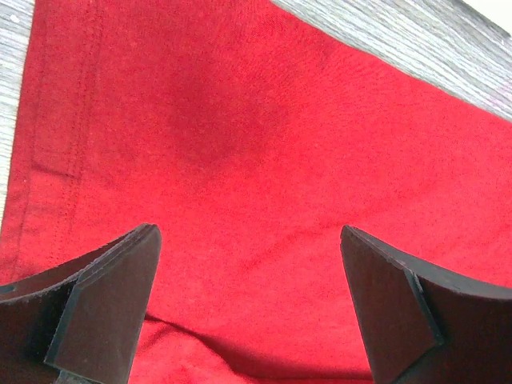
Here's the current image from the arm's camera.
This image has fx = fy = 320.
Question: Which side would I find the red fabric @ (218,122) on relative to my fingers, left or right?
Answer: Going by the photo, left.

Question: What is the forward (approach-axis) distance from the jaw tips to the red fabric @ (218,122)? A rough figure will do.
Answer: The red fabric @ (218,122): 3 in.

